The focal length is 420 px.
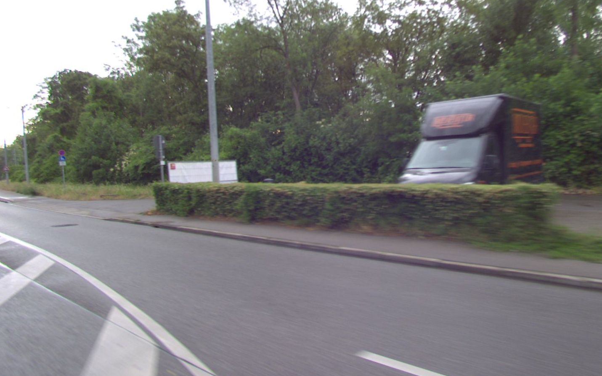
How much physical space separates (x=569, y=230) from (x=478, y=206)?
1.49 m

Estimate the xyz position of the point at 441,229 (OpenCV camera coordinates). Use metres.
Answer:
(2.73, 0.78, 8.02)

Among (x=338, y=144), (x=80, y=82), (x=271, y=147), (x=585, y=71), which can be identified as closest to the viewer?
(x=585, y=71)

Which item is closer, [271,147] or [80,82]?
[271,147]

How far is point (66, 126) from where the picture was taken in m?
52.8

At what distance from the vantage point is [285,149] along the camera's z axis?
26.5 m

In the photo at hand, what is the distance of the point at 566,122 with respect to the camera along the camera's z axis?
54.9 feet

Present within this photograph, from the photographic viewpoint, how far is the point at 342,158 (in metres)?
25.8

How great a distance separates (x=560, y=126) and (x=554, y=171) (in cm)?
193

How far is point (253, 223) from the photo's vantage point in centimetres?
1167

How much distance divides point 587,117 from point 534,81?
2624 mm

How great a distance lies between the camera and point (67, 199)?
31469mm

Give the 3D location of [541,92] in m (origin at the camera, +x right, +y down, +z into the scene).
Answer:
(10.47, -4.04, 17.64)

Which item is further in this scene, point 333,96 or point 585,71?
point 333,96

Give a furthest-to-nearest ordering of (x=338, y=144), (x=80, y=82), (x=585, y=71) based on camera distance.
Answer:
(x=80, y=82)
(x=338, y=144)
(x=585, y=71)

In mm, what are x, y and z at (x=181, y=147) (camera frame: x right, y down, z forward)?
(-9902, -3296, 35357)

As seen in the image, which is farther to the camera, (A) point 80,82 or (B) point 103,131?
(A) point 80,82

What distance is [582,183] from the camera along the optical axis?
56.0 ft

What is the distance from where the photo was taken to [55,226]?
14.9 metres

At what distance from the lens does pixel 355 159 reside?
1009 inches

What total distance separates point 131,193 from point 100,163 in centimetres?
872

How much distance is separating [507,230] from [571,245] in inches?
42.6

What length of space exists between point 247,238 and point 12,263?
14.5 ft
